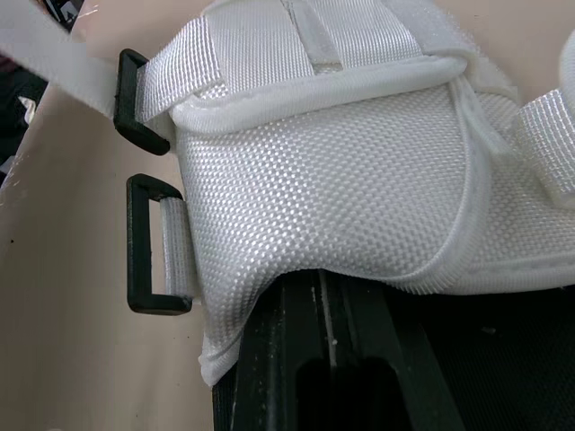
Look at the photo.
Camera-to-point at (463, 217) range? Close to 0.07 metres.
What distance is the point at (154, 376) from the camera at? Roughly 0.11 metres from the viewpoint.
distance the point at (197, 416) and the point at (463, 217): Approximately 0.09 metres.
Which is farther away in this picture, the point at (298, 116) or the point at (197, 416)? The point at (197, 416) sits farther back.
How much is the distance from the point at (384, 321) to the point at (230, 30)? Close to 0.08 metres.
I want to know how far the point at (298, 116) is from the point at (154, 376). Somewhere around 0.09 metres.
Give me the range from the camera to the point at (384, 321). It's about 0.06 metres away.
